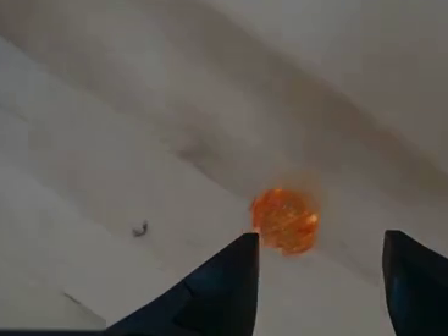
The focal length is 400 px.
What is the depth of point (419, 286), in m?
0.082
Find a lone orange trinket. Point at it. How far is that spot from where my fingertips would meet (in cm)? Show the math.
Where the fingertips would meet: pixel (323, 244), depth ≈ 10.9 cm
Lone orange trinket: pixel (282, 223), depth ≈ 13.6 cm
Forward = object depth - fingertip depth = 13.6 - 10.9 = 2.7 cm
Right of the fingertips ≈ -1.1 cm
Down from the fingertips ≈ -0.3 cm
Total distance = √(forward² + right² + down²) = √(2.7² + (-1.1)² + (-0.3)²) = 2.9 cm
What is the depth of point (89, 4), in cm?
12.8
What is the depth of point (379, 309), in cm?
14.1
